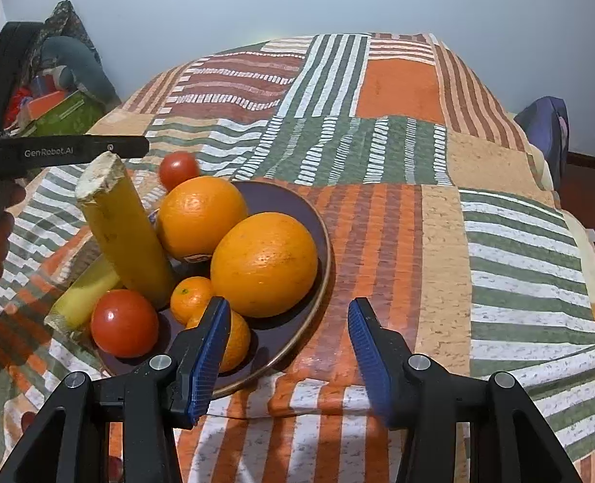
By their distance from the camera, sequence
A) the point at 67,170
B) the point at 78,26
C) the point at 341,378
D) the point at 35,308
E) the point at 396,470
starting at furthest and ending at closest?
the point at 78,26
the point at 67,170
the point at 35,308
the point at 341,378
the point at 396,470

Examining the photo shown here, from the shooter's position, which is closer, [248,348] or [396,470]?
[396,470]

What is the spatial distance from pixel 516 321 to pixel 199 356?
18.3cm

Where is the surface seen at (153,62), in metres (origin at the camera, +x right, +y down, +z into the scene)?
(-0.684, -0.861, 1.125)

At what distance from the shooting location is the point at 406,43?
438mm

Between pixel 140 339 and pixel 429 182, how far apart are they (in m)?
0.270

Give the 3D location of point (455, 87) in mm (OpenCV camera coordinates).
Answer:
(243, -231, 365)

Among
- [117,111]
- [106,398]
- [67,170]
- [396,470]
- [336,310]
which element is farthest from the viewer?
[117,111]

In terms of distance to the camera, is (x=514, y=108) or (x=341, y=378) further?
(x=514, y=108)

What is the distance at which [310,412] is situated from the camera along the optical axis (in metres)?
0.131

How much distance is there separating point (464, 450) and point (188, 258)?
0.203 meters

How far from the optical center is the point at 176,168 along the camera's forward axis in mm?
283

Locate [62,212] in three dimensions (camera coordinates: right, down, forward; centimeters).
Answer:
(-30.5, -3.5, 30.0)

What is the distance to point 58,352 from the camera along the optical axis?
0.162m

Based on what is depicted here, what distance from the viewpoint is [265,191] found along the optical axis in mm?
248

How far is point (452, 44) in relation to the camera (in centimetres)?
90.1

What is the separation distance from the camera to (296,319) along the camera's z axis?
0.543 ft

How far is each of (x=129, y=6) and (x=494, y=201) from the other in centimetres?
156.4

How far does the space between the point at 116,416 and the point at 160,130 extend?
414 millimetres

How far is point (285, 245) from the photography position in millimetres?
155

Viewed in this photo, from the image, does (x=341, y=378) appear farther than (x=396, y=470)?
Yes

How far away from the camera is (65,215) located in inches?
11.88

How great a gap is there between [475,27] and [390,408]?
4.477ft
